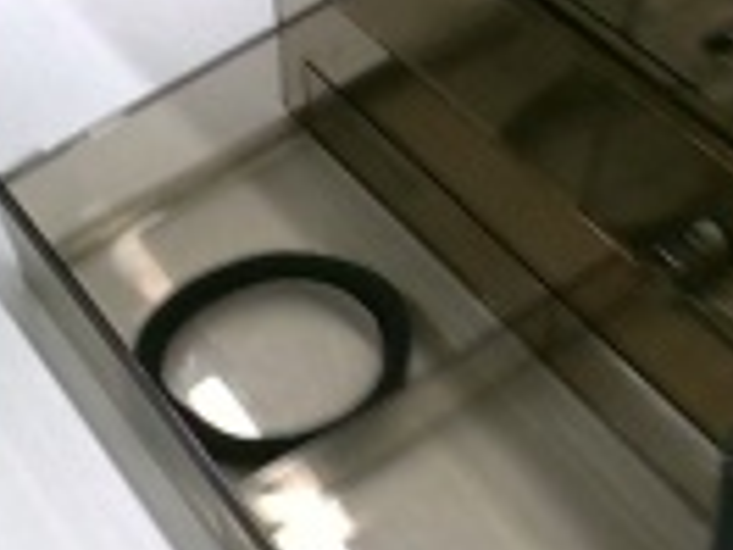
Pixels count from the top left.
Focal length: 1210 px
Input: Camera-to-pixel (291,286) range? A rough figure will do.
Output: approximately 23 cm
Input: Tell me: pixel (413,391) or pixel (691,325), which is nearer the camera?
Output: pixel (691,325)
Input: What's the camera's distance to pixel (596,469)? A rough figure will do.
Output: approximately 21 cm
Input: From the camera, how far is pixel (419,480)? A rough figure will do.
Output: approximately 20 cm
Input: How far is pixel (291,286) from pixel (524,469)? A rough figure will do.
Output: approximately 6 cm
Input: Measure pixel (224,402) to pixel (413,391), straight line. A rough figure will do.
Output: approximately 3 cm
